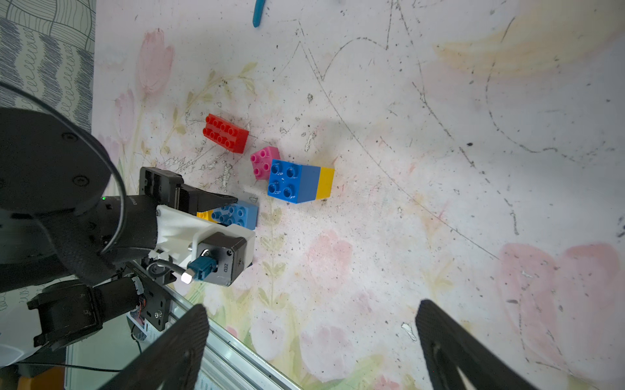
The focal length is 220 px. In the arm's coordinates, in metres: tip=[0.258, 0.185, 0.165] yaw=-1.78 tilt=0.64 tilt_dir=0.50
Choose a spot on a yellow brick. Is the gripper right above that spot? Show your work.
Yellow brick: pixel (326, 176)
Going straight down, the gripper lands at: (374, 243)
Error right in the image ≈ -0.045 m
Error up in the image ≈ 0.066 m
Image right, in the arm's axes = (cos(yaw), sin(yaw)) = (cos(-1.78), sin(-1.78)) = (-0.208, -0.978)
Image up, in the arm's axes = (-sin(yaw), cos(yaw)) = (0.978, -0.208)
Move = error right × image right + error up × image up = -0.045 × (-0.208, -0.978) + 0.066 × (0.978, -0.208) = (0.074, 0.030) m
Goal = tip + move = (0.258, 0.185) + (0.074, 0.030) = (0.332, 0.215) m
Length of the move = √(0.074² + 0.030²) = 0.080 m
Lined up (within 0.02 m)? 0.080 ≥ 0.02, so no
